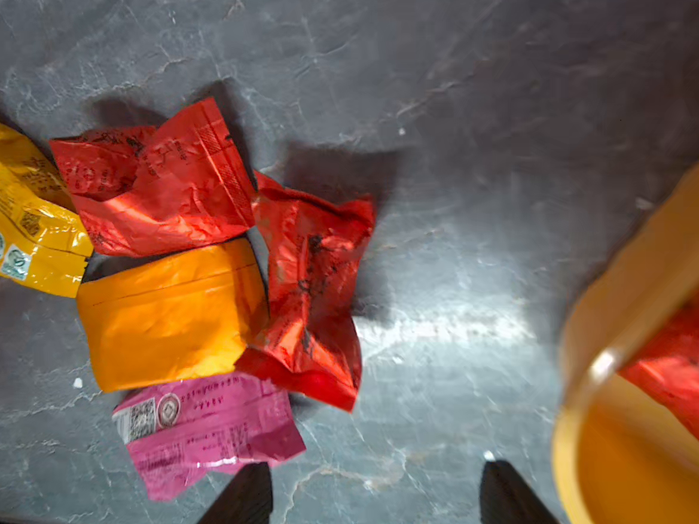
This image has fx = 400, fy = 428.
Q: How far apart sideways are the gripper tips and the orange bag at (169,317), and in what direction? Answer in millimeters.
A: About 96 mm left, I think.
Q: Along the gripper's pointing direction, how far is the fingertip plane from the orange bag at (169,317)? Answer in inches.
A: Something like 3.8 in.
